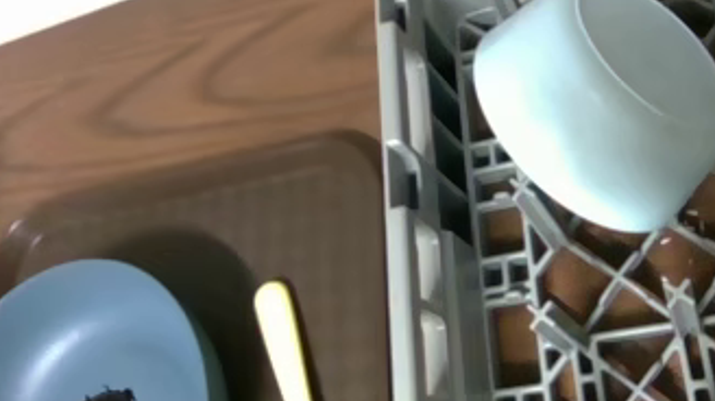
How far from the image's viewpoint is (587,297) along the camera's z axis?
340 mm

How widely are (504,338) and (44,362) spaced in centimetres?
29.4

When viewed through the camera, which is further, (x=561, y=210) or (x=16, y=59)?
(x=16, y=59)

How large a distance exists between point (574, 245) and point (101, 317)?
29.3 centimetres

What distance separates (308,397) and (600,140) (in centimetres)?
21.4

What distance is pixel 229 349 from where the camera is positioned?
1.419 ft

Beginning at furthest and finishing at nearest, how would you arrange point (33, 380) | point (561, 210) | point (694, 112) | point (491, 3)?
point (33, 380)
point (491, 3)
point (561, 210)
point (694, 112)

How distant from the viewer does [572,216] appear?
35.3 centimetres

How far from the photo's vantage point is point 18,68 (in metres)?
0.621

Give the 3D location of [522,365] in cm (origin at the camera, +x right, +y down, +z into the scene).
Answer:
(8.2, 8.2, 34.5)

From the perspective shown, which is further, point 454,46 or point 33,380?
point 33,380

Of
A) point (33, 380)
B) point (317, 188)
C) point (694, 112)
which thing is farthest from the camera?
point (33, 380)

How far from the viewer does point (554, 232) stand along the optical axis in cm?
35.0

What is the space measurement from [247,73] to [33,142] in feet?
0.613

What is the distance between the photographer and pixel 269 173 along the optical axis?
0.464 m

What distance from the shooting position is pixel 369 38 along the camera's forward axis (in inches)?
18.43

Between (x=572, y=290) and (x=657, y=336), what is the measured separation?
4.8 cm

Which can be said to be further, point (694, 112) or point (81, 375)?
point (81, 375)

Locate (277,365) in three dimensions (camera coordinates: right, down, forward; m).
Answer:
(-0.042, 0.091, 0.405)

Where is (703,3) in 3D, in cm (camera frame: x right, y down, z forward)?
(18.8, -10.8, 36.0)

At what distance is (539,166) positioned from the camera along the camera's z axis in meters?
0.279

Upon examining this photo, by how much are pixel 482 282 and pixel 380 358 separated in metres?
0.071

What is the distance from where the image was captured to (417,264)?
29.9 cm
